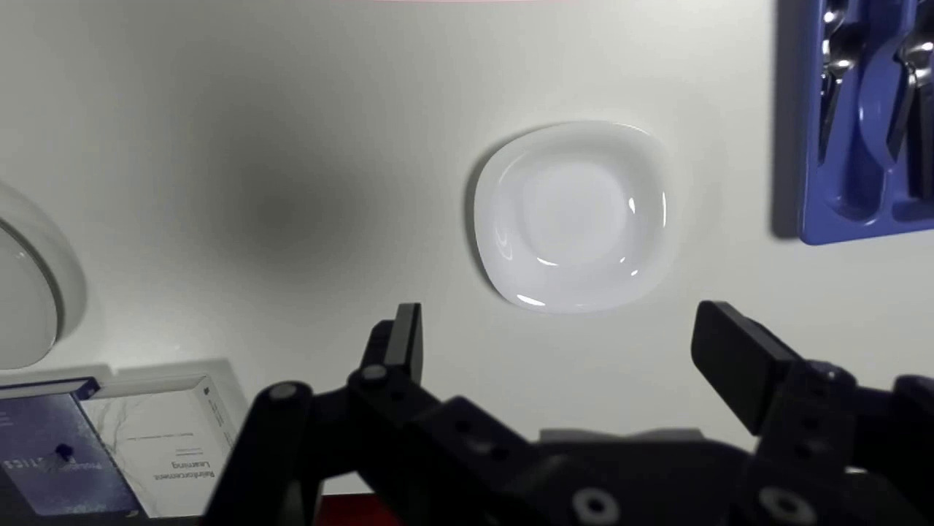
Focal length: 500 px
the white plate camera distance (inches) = 22
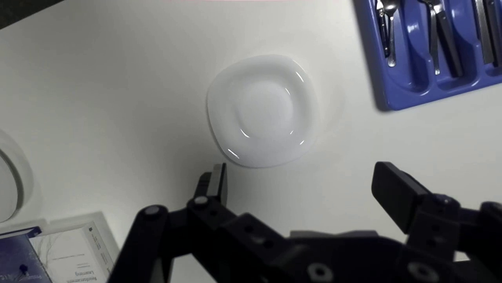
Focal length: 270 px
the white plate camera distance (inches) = 22
